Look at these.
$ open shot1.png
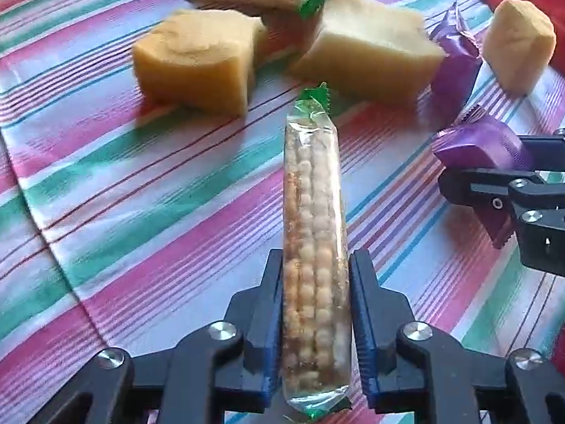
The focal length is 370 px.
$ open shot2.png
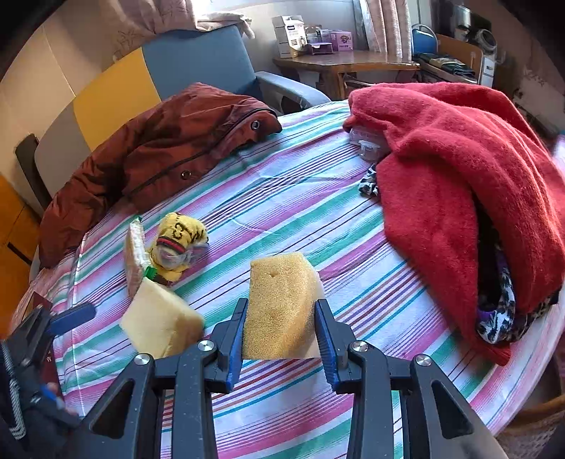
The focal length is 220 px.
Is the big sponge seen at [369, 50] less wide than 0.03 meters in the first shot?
no
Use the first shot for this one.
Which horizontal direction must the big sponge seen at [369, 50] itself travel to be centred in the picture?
left
